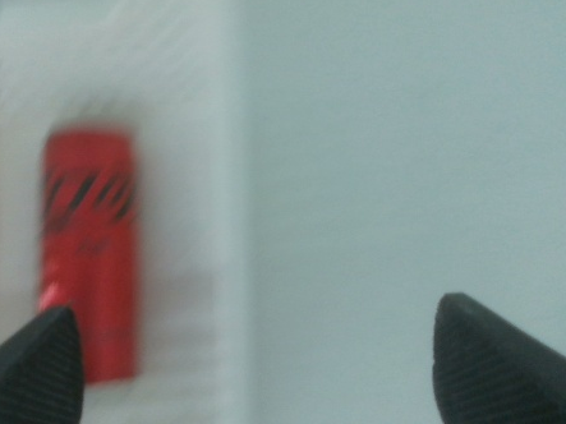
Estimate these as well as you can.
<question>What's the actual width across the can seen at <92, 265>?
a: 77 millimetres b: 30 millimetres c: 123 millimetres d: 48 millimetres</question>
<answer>d</answer>
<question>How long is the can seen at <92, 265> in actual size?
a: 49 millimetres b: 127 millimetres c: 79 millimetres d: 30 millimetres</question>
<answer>b</answer>
